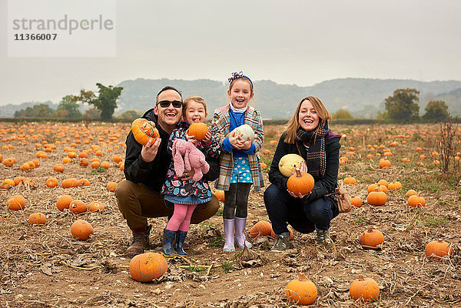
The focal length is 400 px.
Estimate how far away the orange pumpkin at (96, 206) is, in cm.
611.3
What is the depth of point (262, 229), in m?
5.082
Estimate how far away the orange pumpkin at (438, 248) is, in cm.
405.5
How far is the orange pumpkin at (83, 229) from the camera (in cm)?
481.6
